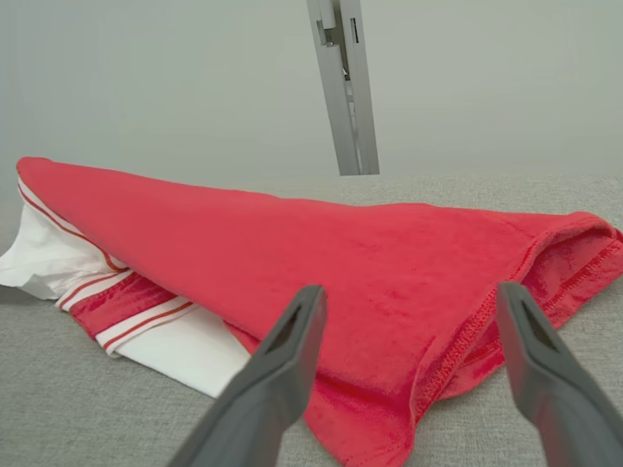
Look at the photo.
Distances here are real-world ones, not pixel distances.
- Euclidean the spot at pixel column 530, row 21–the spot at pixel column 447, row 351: 623 mm
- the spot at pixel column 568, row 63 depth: 618 mm
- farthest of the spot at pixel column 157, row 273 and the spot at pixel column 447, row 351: The spot at pixel column 157, row 273
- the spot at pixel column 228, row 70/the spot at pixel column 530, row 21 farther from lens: The spot at pixel column 228, row 70
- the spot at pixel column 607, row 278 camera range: 223 mm
